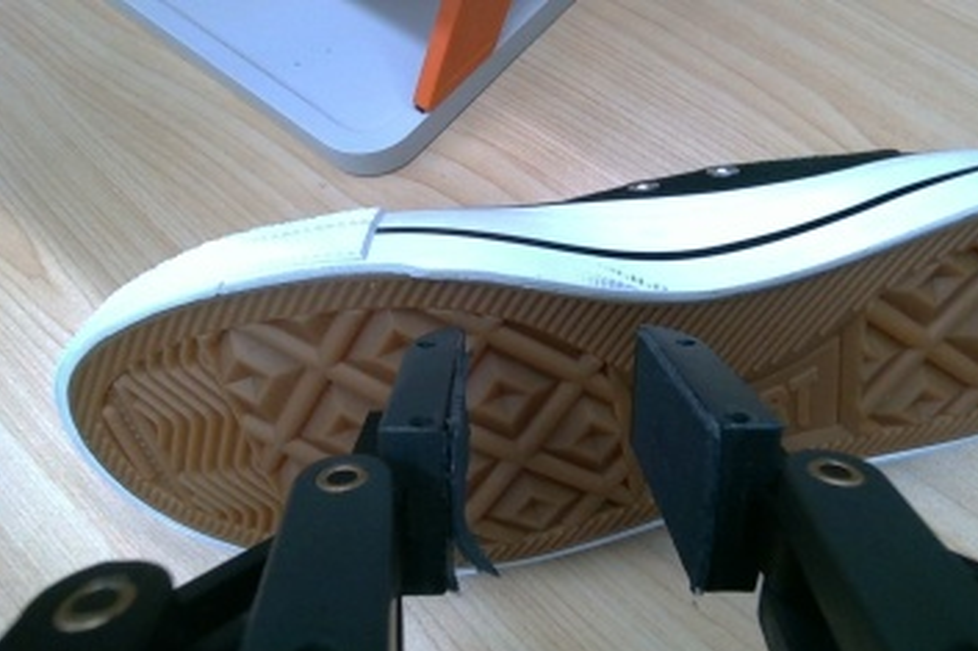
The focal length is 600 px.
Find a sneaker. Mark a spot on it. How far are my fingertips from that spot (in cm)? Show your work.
Where the fingertips would meet: at (548, 367), depth: about 11.2 cm
Sneaker: at (871, 272), depth: about 12.2 cm
Forward = object depth - fingertip depth = 12.2 - 11.2 = 1.0 cm
Right of the fingertips: about 6.7 cm
Down from the fingertips: about -1.9 cm
Straight-line distance = sqrt(forward^2 + right^2 + down^2) = sqrt(1.0^2 + 6.7^2 + (-1.9)^2) = 7.0 cm
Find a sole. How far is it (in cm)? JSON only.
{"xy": [907, 350], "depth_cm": 13.4}
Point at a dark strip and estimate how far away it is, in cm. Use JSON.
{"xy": [680, 256], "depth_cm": 12.5}
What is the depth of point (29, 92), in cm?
23.5
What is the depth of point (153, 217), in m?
0.213
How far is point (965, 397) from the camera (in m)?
0.143
